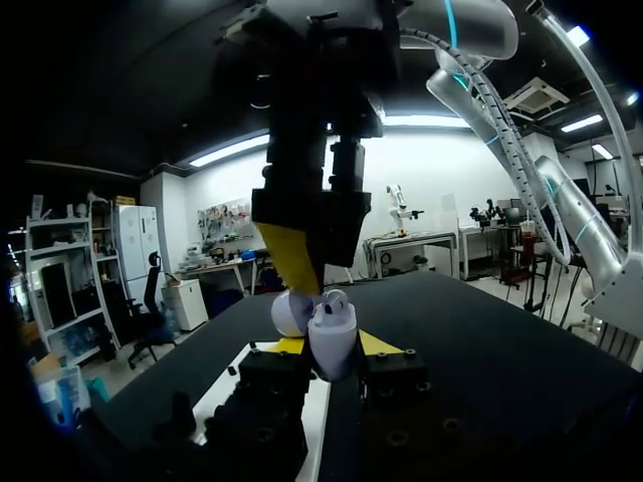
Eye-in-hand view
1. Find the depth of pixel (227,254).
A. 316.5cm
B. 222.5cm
A
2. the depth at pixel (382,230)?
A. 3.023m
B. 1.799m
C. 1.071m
A
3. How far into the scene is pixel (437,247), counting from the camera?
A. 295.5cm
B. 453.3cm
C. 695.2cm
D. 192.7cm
A
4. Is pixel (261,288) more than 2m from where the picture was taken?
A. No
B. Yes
B
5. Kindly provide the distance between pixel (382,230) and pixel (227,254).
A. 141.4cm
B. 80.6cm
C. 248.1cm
C
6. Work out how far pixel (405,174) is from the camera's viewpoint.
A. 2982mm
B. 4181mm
A
